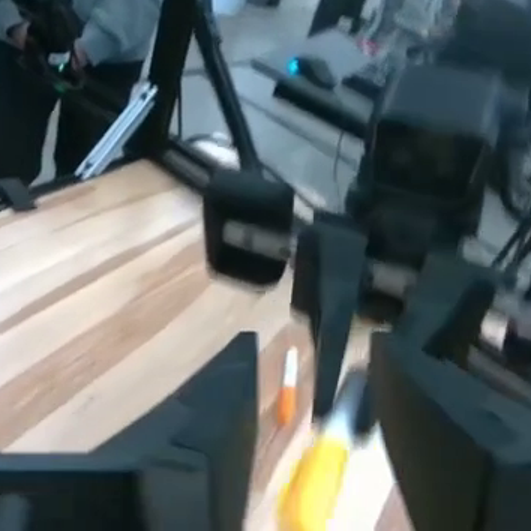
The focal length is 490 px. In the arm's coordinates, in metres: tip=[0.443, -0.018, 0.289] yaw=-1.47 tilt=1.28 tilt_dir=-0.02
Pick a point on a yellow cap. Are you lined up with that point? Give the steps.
Yellow cap: pixel (311, 494)
Going straight down, the gripper lands: below the picture
Offset right in the picture ~ 0.019 m
Offset up in the picture ~ -0.012 m, after correcting for the viewing angle (in raw pixels, the point is above the landing spot)
Picture right, in the arm's axes = (cos(yaw), sin(yaw)) = (cos(-1.47), sin(-1.47)) = (0.101, -0.995)
Picture up, in the arm's axes = (-sin(yaw), cos(yaw)) = (0.995, 0.101)
Move = offset right * picture right + offset up * picture up = 0.019 * (0.101, -0.995) + (-0.012) * (0.995, 0.101) = (-0.010, -0.020) m
New position = tip + move = (0.443, -0.018) + (-0.010, -0.020) = (0.433, -0.038) m
Length of the move = sqrt((-0.010)**2 + (-0.020)**2) = 0.022 m
Lined up (within 0.02 m)? 0.022 >= 0.02, so no
